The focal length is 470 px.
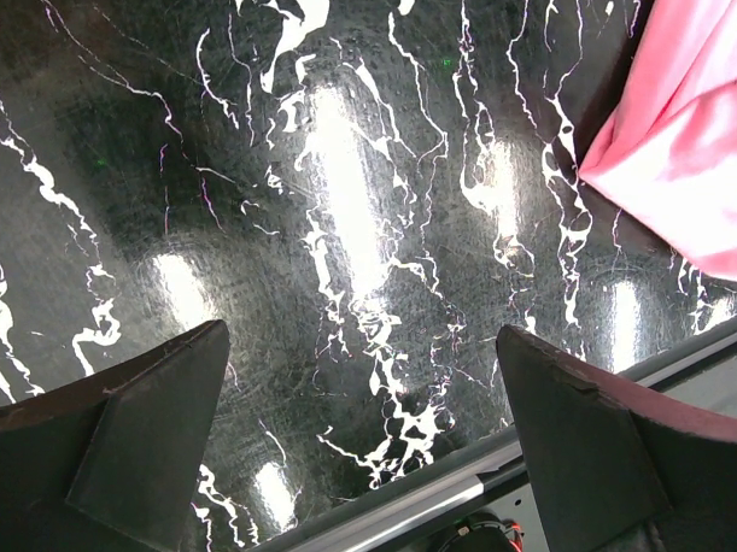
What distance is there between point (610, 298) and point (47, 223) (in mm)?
340

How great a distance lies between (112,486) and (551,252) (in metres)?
0.276

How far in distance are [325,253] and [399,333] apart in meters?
0.070

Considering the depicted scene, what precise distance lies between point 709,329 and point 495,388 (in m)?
0.214

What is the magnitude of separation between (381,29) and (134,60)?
108mm

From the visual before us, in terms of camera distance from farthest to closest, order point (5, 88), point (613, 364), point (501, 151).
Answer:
point (613, 364) > point (501, 151) > point (5, 88)

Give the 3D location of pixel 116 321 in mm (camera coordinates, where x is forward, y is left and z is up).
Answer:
(219, 118, -21)

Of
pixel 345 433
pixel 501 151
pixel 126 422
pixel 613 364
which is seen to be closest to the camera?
pixel 126 422

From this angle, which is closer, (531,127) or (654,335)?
(531,127)

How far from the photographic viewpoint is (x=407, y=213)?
10.00 inches

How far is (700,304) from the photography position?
0.374 m

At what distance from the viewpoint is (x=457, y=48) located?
233 millimetres

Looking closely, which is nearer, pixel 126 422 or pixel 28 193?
pixel 126 422

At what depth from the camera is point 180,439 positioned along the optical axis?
4.42 inches

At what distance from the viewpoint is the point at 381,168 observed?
0.240 meters

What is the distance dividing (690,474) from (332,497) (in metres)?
0.278

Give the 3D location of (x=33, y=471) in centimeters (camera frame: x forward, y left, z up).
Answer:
(6.4, 4.6, -2.7)

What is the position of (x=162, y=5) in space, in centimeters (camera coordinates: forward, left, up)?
(18.5, 8.2, 10.7)

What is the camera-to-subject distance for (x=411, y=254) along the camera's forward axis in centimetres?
26.4

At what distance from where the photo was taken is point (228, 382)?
250 millimetres

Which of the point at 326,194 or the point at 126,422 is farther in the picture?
the point at 326,194

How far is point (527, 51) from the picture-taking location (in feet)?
0.808

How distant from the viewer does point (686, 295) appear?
0.364 metres
